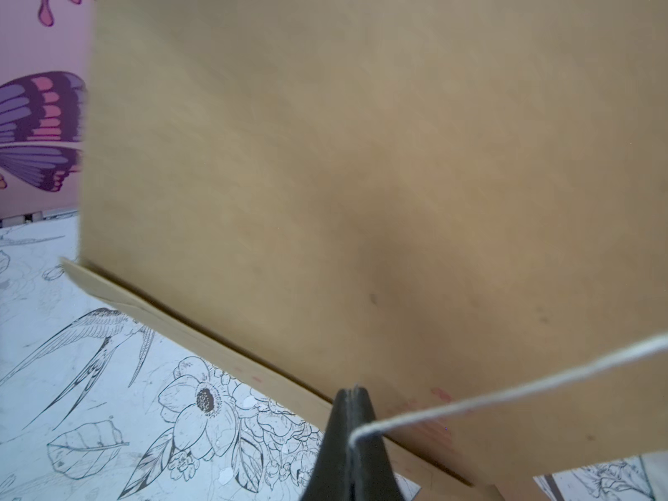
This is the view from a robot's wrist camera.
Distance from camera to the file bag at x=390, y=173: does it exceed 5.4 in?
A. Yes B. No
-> B
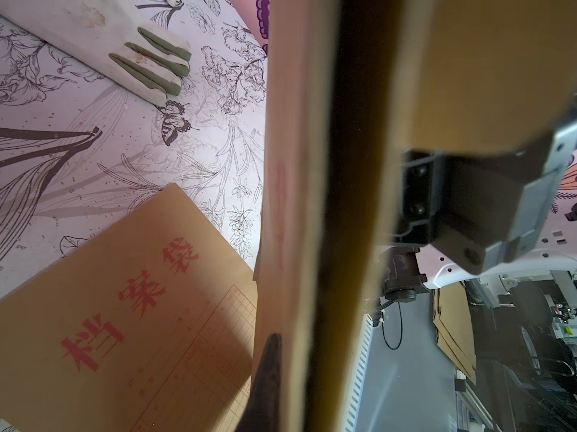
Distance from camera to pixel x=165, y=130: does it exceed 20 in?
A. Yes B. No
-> B
